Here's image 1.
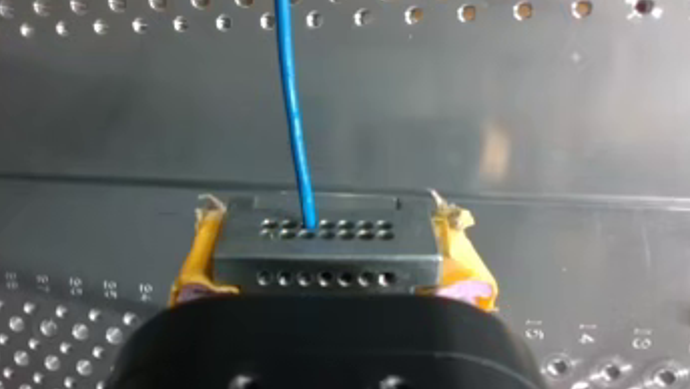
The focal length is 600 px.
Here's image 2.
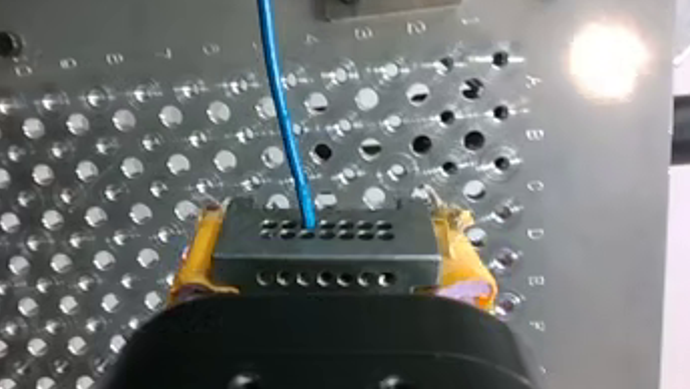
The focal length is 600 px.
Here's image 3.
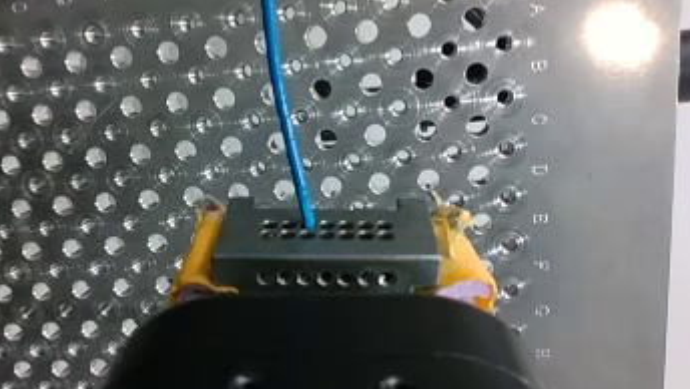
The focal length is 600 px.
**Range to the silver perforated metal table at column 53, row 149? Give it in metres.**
0.262 m

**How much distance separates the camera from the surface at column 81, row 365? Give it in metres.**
0.284 m

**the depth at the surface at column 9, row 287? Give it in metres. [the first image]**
0.315 m

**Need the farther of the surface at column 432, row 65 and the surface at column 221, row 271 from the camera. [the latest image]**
the surface at column 432, row 65

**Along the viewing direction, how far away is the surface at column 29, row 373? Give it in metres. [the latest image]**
0.288 m

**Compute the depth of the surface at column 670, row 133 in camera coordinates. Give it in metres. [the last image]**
0.251 m

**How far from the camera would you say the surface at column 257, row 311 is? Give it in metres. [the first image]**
0.084 m

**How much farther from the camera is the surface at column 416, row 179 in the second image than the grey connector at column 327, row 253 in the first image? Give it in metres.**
0.155 m

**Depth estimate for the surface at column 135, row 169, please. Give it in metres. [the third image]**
0.262 m

